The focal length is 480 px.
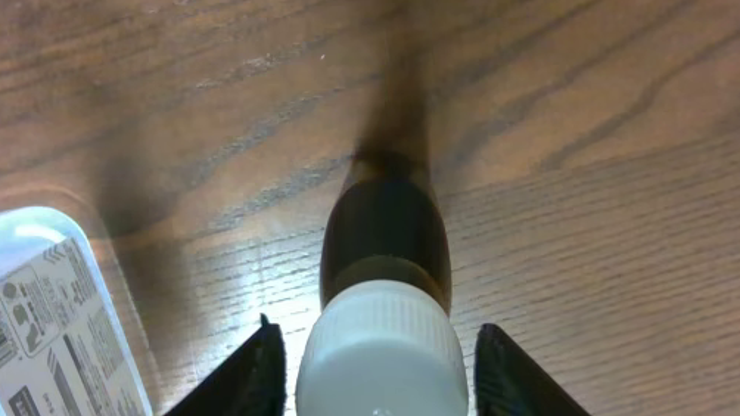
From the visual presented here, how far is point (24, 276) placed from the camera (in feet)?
0.510

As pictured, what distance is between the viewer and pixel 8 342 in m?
0.144

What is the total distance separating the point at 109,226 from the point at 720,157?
0.238 metres

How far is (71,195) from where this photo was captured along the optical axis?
0.627 ft

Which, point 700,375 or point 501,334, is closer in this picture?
point 501,334

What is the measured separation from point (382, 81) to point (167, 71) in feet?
0.261

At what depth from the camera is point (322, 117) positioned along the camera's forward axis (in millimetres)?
178

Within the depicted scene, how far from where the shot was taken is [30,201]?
19.3cm

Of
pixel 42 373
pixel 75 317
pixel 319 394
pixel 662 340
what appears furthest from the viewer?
pixel 662 340

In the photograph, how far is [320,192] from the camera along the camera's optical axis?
18.6cm

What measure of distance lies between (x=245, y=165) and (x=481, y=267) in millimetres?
101

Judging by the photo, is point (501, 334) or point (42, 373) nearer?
point (501, 334)

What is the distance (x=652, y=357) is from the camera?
0.651ft

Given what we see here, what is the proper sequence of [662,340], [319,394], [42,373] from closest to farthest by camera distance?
[319,394]
[42,373]
[662,340]

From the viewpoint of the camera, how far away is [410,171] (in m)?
0.182

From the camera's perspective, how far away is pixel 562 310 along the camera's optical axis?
0.194m

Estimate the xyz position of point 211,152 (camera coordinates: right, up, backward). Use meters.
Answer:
(-0.060, 0.021, -0.184)

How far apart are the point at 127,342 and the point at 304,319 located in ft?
0.255

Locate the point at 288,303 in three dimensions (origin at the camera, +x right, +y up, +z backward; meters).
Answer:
(-0.033, -0.039, -0.199)

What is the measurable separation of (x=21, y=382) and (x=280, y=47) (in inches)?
5.24

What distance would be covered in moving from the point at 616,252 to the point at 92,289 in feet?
0.671

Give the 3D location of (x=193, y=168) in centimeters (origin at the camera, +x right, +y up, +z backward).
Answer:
(-6.8, 1.5, -18.6)
